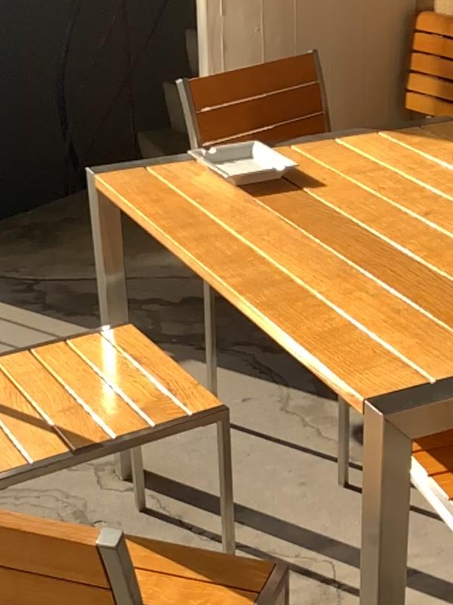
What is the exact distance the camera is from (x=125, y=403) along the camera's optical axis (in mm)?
2117

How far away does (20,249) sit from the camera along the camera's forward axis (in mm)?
4270

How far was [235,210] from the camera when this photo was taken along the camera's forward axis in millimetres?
2228

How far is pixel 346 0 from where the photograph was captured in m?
3.72

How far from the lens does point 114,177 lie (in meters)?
2.44

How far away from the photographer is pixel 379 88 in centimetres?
386

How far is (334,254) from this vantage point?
201cm

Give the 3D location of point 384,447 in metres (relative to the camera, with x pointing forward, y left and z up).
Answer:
(1.86, -0.25, -0.23)

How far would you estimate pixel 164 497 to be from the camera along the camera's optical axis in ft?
8.92

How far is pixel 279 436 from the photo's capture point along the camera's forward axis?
296cm
